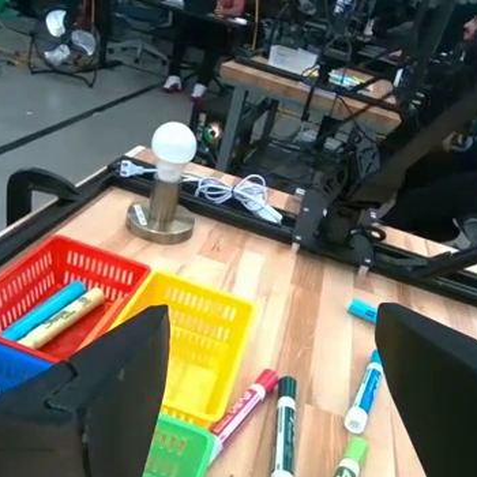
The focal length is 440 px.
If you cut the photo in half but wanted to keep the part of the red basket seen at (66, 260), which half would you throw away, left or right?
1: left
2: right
2
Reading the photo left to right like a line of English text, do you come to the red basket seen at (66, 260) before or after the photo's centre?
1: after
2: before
2
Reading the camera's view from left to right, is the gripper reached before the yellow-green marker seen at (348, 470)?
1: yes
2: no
1
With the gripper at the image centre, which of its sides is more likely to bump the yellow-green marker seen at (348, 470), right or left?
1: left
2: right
2
